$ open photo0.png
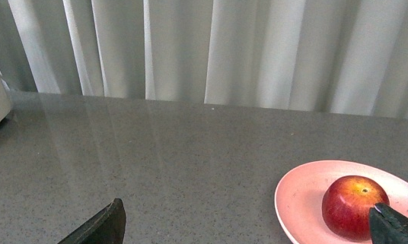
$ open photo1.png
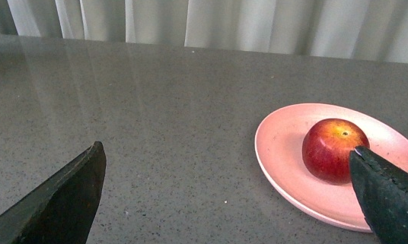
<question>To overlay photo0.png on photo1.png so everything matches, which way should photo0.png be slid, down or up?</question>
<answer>up</answer>
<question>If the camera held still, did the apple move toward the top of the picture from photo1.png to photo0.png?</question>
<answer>no</answer>
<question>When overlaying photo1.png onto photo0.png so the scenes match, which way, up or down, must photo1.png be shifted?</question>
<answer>down</answer>
